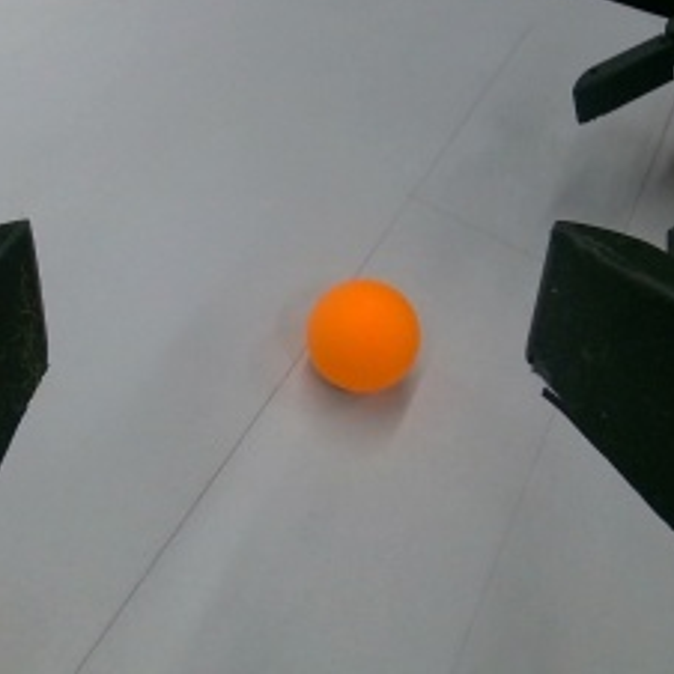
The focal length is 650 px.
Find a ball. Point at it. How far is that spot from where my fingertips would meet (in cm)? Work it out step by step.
Where the fingertips would meet: pixel (275, 288), depth ≈ 10.8 cm
Ball: pixel (365, 335), depth ≈ 21.5 cm
Forward = object depth - fingertip depth = 21.5 - 10.8 = 10.7 cm
Right of the fingertips ≈ 3.4 cm
Down from the fingertips ≈ 1.1 cm
Total distance = √(forward² + right² + down²) = √(10.7² + 3.4² + 1.1²) = 11.3 cm
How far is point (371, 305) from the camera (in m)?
0.22
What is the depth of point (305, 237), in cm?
28.5
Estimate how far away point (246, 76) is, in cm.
35.0
